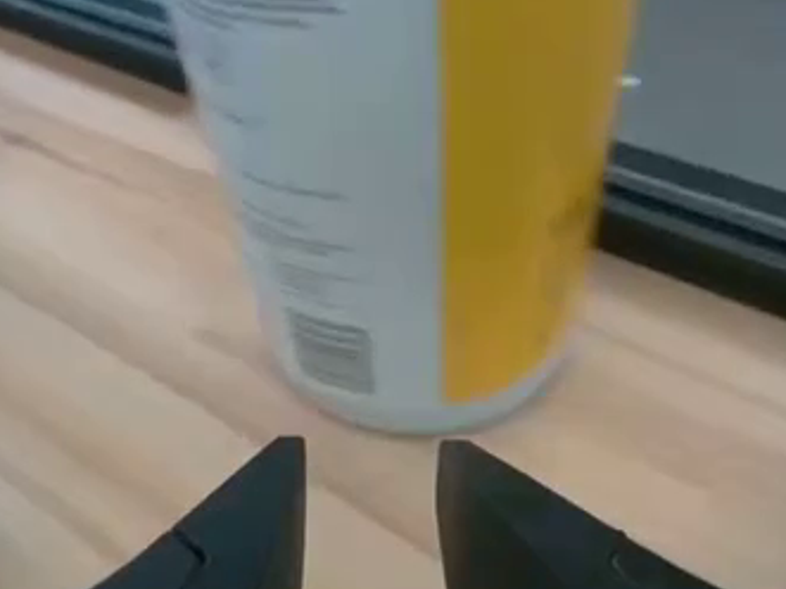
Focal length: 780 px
Prompt: Q: in the gripper's frame, how should the end effector translate to align with the white canister located at x=388, y=141, in m? Roughly is fine.
Response: Right: 0.00 m and up: 0.04 m

Prompt: What is the forward (approach-axis) distance from the jaw tips to the white canister located at x=388, y=141, in m? Roughly is fine.
Response: 0.06 m

